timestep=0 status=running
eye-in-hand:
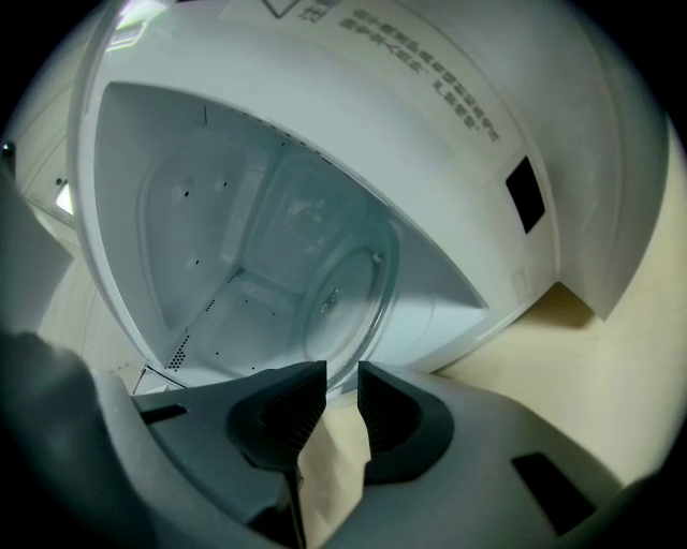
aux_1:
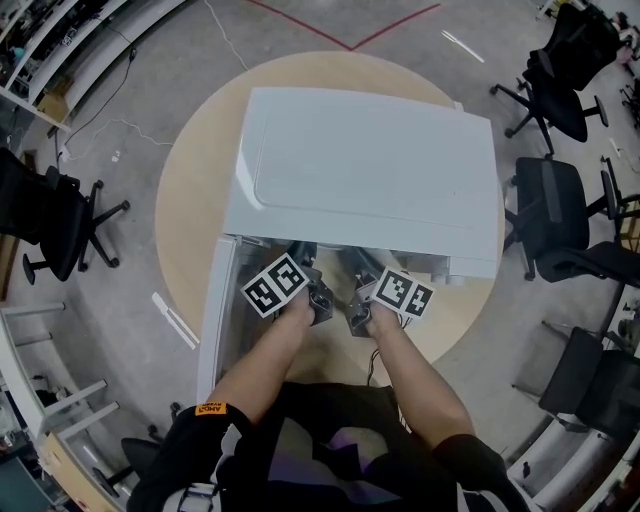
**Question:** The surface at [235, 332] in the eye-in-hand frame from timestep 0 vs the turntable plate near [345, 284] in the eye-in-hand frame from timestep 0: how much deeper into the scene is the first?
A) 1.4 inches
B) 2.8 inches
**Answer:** A

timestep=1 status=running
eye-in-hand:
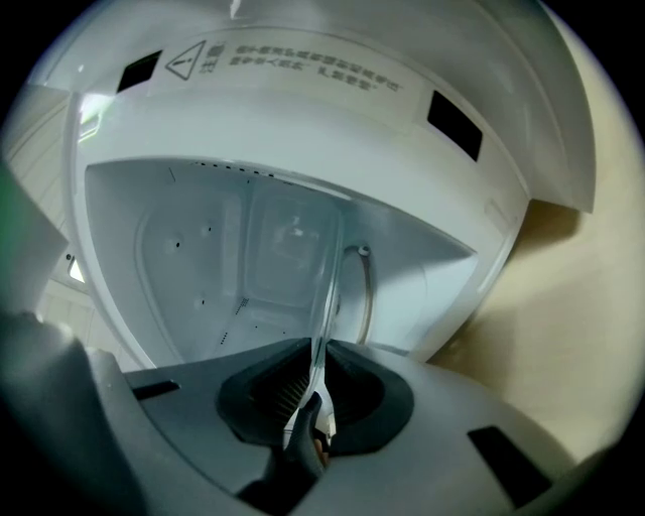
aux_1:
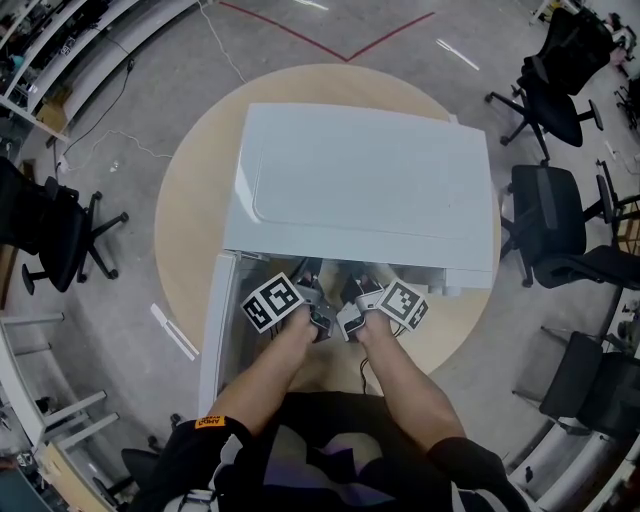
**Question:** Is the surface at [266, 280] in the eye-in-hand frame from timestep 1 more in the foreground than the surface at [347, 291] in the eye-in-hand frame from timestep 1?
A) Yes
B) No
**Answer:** B

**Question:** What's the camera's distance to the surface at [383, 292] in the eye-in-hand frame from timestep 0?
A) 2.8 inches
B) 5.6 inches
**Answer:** B

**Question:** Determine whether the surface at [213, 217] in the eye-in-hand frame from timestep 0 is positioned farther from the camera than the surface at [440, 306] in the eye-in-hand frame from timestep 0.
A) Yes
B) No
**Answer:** A

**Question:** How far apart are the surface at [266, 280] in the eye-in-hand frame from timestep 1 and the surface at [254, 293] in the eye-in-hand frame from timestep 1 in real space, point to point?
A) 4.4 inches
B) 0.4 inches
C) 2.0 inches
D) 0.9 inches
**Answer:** C

